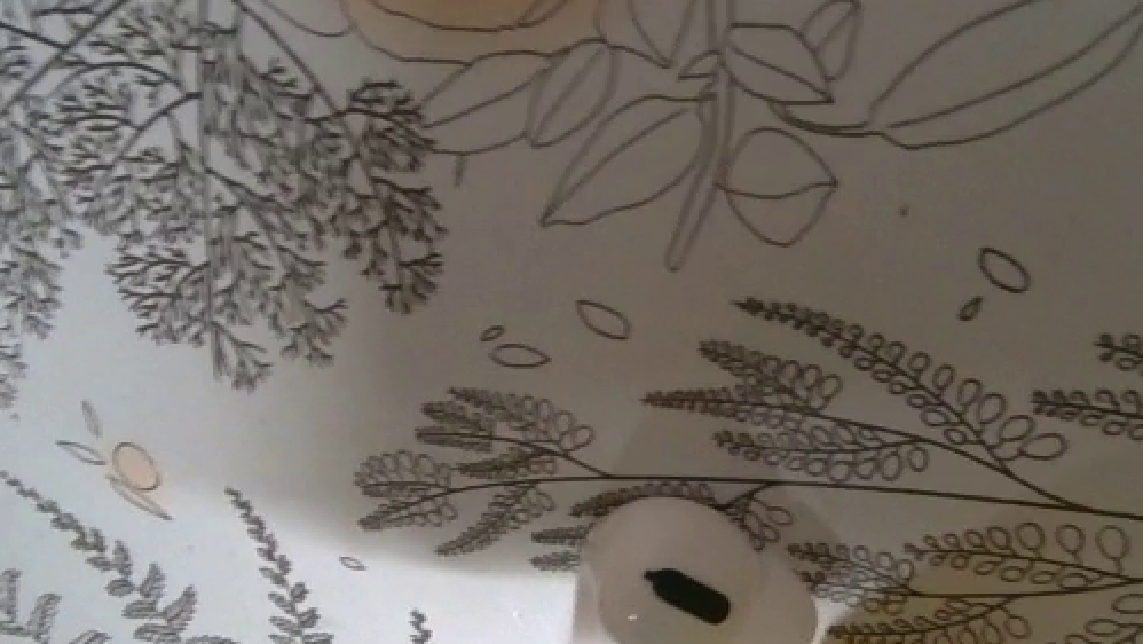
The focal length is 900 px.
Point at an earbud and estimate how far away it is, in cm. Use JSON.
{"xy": [674, 587], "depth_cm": 8.5}
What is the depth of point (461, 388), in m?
0.094
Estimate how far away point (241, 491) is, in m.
0.113
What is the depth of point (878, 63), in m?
0.068
